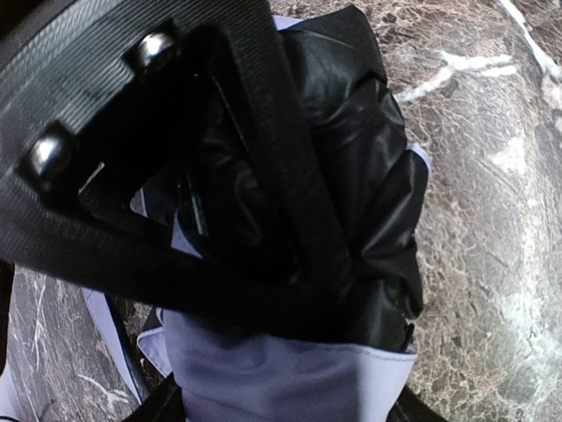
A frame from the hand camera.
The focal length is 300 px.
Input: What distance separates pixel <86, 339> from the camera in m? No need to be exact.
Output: 0.18 m
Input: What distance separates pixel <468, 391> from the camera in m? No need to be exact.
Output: 0.08 m
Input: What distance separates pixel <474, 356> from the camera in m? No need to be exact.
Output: 0.08 m
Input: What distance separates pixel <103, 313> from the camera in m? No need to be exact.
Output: 0.16 m
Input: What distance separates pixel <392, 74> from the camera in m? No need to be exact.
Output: 0.10 m
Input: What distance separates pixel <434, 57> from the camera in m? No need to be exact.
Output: 0.09 m
